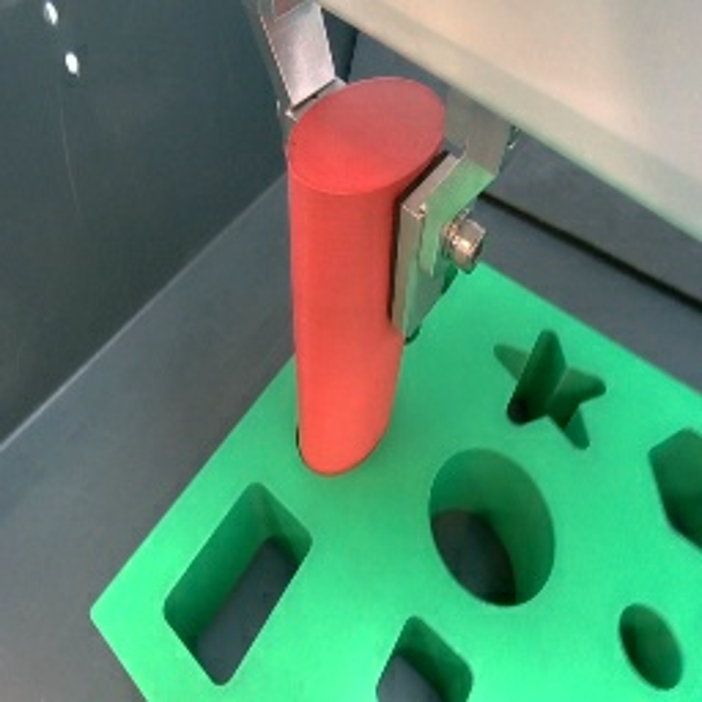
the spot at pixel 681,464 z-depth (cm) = 21.3
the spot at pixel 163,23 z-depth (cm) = 26.5
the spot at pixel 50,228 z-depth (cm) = 23.9
